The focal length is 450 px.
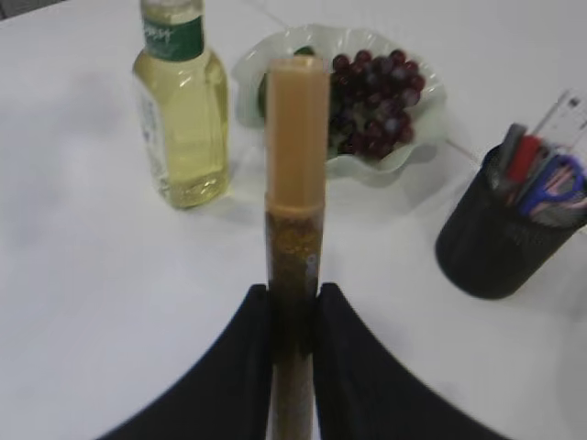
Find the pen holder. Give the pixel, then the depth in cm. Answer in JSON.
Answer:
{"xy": [500, 248], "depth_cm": 33.5}

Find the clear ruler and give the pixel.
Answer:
(570, 112)

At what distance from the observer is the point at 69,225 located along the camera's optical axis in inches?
15.48

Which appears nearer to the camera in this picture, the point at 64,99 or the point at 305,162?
the point at 305,162

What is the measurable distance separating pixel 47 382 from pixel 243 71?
0.32m

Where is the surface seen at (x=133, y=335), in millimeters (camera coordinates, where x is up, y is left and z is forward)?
(-98, 121, 337)

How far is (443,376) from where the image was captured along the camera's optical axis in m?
0.34

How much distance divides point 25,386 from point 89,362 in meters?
0.04

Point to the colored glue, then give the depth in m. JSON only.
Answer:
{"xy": [295, 230], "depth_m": 0.104}

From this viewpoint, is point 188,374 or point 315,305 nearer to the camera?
point 188,374

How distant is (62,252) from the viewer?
377 millimetres

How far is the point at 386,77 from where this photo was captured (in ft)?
1.52

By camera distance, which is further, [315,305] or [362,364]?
[315,305]

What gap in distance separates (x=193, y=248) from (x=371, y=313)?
0.521 feet

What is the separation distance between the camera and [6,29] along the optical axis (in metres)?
0.57

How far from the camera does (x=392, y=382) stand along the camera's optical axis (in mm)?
74

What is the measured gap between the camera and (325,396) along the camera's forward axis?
0.10 meters

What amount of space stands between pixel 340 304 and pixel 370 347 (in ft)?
0.06

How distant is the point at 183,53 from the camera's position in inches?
11.84

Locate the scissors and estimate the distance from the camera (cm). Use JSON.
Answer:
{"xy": [555, 183], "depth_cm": 33.6}

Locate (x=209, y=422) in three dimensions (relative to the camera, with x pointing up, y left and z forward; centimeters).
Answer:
(-3.0, 1.2, 6.2)
